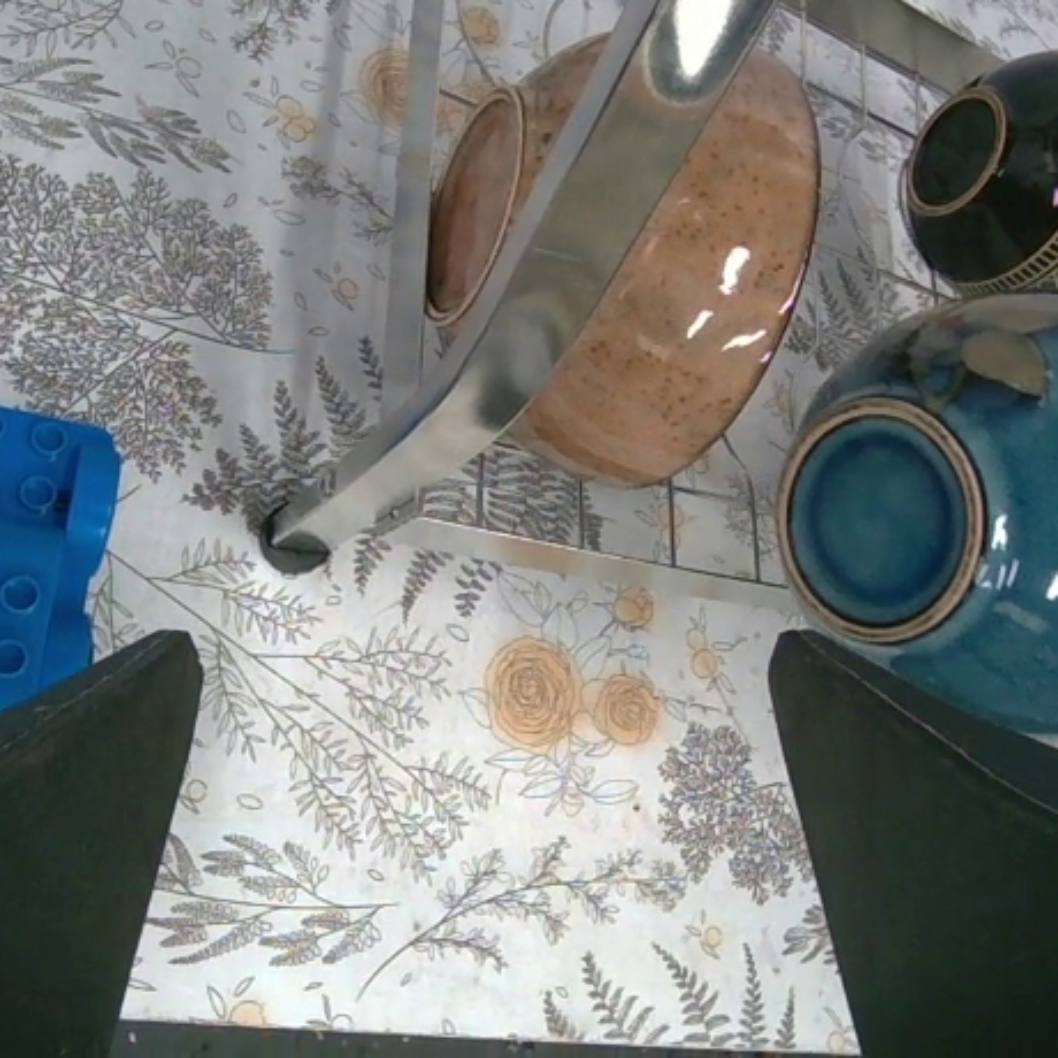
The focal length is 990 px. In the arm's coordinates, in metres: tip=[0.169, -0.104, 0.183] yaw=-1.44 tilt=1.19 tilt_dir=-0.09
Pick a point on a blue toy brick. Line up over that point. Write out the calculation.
Blue toy brick: at (1, 481)
Where the gripper would land: (215, 709)
Error right in the image ≈ -0.067 m
Error up in the image ≈ 0.057 m
Image right, in the arm's axes = (cos(yaw), sin(yaw)) = (cos(-1.44), sin(-1.44)) = (0.130, -0.991)
Image up, in the arm's axes = (-sin(yaw), cos(yaw)) = (0.991, 0.130)
Move = error right × image right + error up × image up = -0.067 × (0.130, -0.991) + 0.057 × (0.991, 0.130) = (0.048, 0.074) m
New position = tip + move = (0.169, -0.104) + (0.048, 0.074) = (0.217, -0.030) m
Distance to move = √(0.048² + 0.074²) = 0.088 m
Already lined up (within 0.02 m)? 0.088 ≥ 0.02, so no
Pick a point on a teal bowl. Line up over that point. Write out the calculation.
Teal bowl: at (1031, 470)
Where the gripper would land: (215, 709)
Error right in the image ≈ 0.130 m
Error up in the image ≈ 0.044 m
Image right, in the arm's axes = (cos(yaw), sin(yaw)) = (cos(-1.44), sin(-1.44)) = (0.130, -0.991)
Image up, in the arm's axes = (-sin(yaw), cos(yaw)) = (0.991, 0.130)
Move = error right × image right + error up × image up = 0.130 × (0.130, -0.991) + 0.044 × (0.991, 0.130) = (0.061, -0.123) m
New position = tip + move = (0.169, -0.104) + (0.061, -0.123) = (0.230, -0.227) m
Distance to move = √(0.061² + (-0.123)²) = 0.137 m
Already lined up (within 0.02 m)? 0.137 ≥ 0.02, so no
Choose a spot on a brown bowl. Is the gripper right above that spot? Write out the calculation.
Brown bowl: at (658, 373)
Where the gripper would land: (215, 709)
Error right in the image ≈ 0.069 m
Error up in the image ≈ 0.075 m
Image right, in the arm's axes = (cos(yaw), sin(yaw)) = (cos(-1.44), sin(-1.44)) = (0.130, -0.991)
Image up, in the arm's axes = (-sin(yaw), cos(yaw)) = (0.991, 0.130)
Move = error right × image right + error up × image up = 0.069 × (0.130, -0.991) + 0.075 × (0.991, 0.130) = (0.083, -0.059) m
New position = tip + move = (0.169, -0.104) + (0.083, -0.059) = (0.252, -0.163) m
Distance to move = √(0.083² + (-0.059)²) = 0.102 m
Lined up (within 0.02 m)? 0.102 ≥ 0.02, so no
